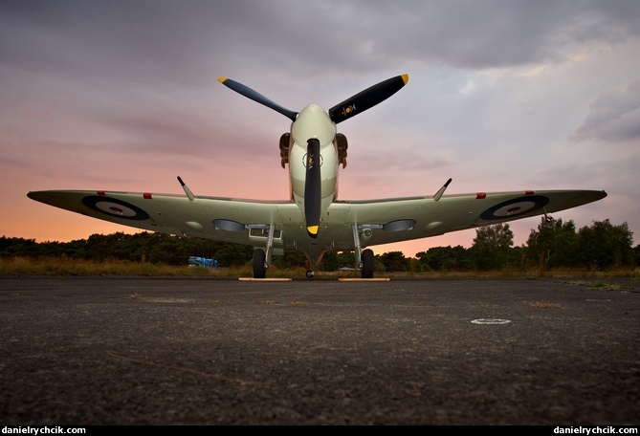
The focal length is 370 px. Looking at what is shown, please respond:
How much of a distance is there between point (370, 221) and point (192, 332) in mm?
10034

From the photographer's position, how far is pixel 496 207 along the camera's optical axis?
1209cm

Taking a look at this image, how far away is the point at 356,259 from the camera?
11.5 metres

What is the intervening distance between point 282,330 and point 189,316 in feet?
3.51

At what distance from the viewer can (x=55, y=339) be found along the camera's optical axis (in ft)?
6.93

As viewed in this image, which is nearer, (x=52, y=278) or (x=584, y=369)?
(x=584, y=369)

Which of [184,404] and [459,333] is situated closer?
[184,404]

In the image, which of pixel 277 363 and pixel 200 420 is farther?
pixel 277 363

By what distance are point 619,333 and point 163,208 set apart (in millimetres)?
11608

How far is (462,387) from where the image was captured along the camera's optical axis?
1.27 meters

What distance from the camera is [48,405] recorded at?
1.10 meters

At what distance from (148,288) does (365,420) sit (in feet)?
22.9

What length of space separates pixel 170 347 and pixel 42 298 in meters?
3.92

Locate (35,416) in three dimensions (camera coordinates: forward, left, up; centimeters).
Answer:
(103, 78, -55)

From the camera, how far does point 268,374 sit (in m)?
1.44

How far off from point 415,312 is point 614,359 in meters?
1.92

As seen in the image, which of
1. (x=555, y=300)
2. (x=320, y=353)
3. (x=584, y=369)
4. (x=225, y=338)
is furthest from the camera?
(x=555, y=300)

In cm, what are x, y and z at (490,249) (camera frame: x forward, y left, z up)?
(6700, -3049, -557)

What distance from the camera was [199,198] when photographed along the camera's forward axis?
1081cm

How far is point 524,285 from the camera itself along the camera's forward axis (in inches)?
317

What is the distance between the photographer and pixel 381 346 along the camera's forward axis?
6.36 ft

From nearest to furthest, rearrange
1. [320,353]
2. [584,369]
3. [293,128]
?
1. [584,369]
2. [320,353]
3. [293,128]

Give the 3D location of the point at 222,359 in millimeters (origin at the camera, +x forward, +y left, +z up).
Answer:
(1676, 437, -632)
